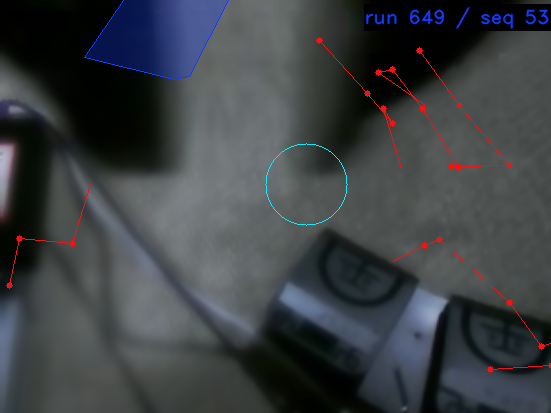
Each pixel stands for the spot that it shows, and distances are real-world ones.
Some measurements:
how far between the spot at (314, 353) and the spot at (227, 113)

25.7 centimetres

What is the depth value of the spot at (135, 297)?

62.2 centimetres

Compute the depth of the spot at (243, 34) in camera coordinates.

77.6 centimetres

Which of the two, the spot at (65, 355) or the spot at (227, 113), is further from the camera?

the spot at (227, 113)

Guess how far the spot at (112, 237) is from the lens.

64.6 centimetres

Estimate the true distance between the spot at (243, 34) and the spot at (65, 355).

38.1 centimetres

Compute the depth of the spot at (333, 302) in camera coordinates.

59.9 centimetres

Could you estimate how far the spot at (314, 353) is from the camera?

58.9 centimetres

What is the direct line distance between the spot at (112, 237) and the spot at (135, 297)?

6.1 centimetres

